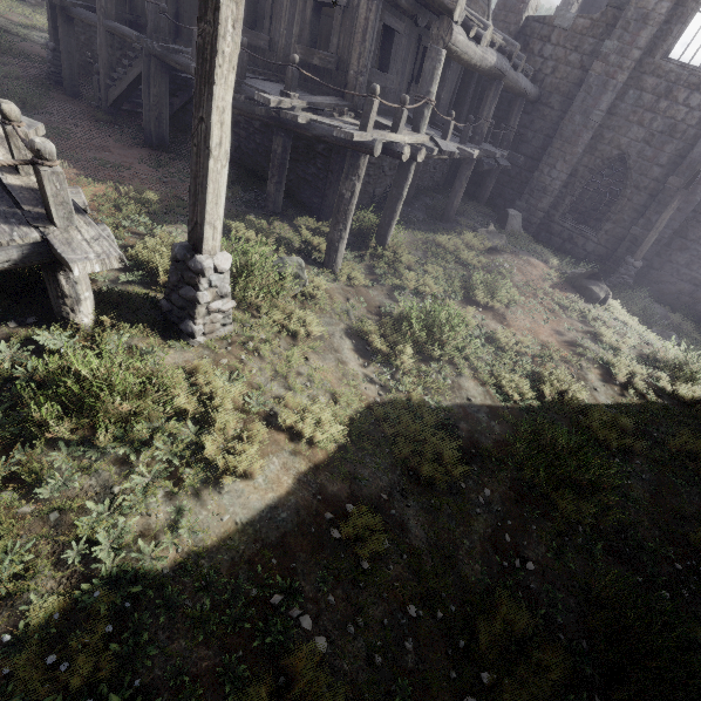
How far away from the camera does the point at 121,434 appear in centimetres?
367

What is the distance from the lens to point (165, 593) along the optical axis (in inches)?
112

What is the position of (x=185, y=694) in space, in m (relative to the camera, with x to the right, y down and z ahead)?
(-1.11, 2.33, 2.46)

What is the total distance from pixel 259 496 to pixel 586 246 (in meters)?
18.9

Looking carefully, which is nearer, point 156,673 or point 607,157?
point 156,673

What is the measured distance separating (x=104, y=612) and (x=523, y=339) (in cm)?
861

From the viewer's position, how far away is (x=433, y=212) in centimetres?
1464

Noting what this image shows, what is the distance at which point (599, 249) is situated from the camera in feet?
56.1

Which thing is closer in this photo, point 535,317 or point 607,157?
point 535,317

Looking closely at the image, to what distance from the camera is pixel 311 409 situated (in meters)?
5.07

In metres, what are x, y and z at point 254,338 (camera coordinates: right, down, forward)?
(-1.43, -0.18, 5.59)

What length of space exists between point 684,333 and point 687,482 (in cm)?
1015

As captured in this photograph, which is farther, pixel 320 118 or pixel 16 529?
pixel 320 118

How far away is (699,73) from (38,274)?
68.4 ft

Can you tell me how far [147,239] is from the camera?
6.36m

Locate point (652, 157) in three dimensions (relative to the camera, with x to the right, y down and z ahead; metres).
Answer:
(11.90, -7.59, 15.21)

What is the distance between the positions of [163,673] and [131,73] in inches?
545

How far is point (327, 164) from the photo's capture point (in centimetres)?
1084

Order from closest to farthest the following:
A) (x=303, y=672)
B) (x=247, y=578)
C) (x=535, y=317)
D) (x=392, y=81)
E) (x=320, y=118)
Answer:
(x=303, y=672) → (x=247, y=578) → (x=320, y=118) → (x=535, y=317) → (x=392, y=81)

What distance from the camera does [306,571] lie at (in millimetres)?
3489

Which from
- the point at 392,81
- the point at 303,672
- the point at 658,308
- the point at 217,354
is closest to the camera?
the point at 303,672

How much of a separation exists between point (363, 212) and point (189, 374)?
867 cm

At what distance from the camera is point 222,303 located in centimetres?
517
